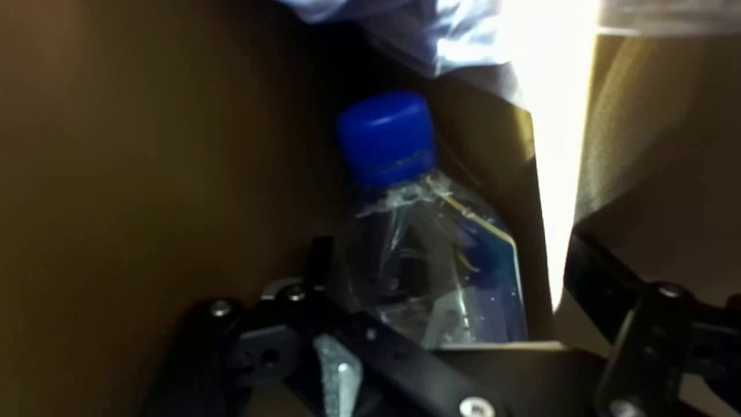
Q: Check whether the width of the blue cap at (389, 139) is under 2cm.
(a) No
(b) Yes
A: a
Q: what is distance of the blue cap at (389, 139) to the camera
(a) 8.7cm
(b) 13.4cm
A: b
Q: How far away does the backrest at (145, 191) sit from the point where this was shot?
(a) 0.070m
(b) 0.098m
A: b
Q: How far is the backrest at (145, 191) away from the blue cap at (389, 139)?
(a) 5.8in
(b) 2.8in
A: b
